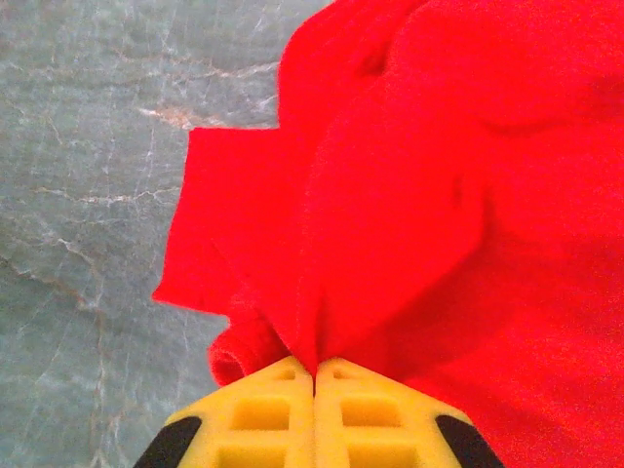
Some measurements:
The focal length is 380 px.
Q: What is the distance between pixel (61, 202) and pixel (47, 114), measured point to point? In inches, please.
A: 2.2 in
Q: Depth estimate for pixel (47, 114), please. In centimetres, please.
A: 21.1 cm
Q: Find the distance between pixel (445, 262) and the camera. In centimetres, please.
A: 14.4 cm
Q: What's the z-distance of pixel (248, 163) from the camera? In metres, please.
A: 0.176 m
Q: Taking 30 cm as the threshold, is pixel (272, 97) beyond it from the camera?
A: No
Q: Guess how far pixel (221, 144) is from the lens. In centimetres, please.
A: 18.3 cm
